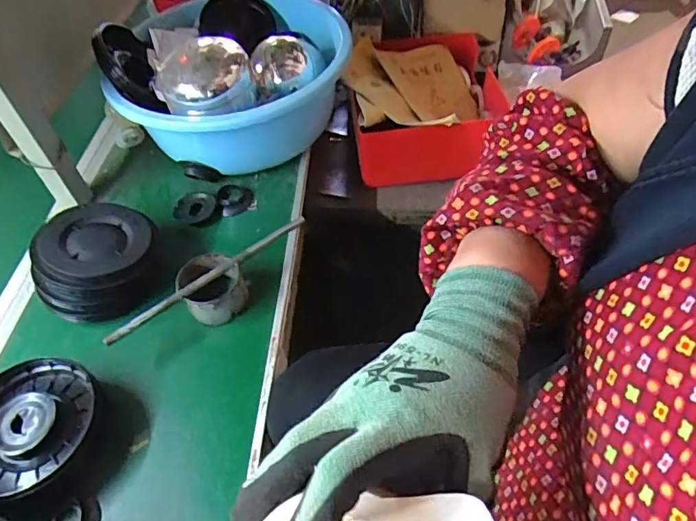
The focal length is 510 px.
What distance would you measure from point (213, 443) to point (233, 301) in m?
0.166

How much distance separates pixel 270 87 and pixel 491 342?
2.292 ft

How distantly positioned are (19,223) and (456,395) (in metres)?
1.270

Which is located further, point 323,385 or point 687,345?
point 323,385

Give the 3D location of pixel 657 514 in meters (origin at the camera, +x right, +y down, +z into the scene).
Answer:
(0.136, 0.112, 0.222)

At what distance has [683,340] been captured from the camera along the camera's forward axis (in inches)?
8.98

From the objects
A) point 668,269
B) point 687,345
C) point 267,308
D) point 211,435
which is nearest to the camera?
point 687,345

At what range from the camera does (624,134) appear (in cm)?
32.0

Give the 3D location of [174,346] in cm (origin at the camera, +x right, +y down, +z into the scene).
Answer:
(-20.9, 10.4, 61.0)

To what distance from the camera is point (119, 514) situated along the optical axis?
50.3 centimetres

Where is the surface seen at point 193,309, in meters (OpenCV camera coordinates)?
(-0.189, 0.060, 0.618)

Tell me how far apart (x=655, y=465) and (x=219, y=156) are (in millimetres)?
691

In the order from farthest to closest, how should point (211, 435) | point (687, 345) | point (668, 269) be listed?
1. point (211, 435)
2. point (668, 269)
3. point (687, 345)

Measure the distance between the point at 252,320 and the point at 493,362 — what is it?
42.3 cm

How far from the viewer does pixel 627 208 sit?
30.2cm

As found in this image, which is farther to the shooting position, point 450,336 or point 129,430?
point 129,430

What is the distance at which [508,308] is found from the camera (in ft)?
0.956

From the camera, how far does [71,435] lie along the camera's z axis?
0.524 metres

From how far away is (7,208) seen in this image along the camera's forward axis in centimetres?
117.1

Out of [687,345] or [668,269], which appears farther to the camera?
[668,269]

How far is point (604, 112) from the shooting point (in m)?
0.329

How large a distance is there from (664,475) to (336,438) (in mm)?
149

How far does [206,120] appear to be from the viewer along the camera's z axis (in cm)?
69.6
